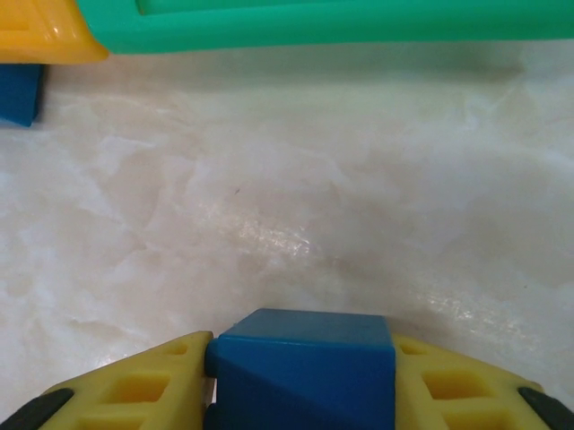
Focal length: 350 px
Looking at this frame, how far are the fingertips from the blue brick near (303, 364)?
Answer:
0.020m
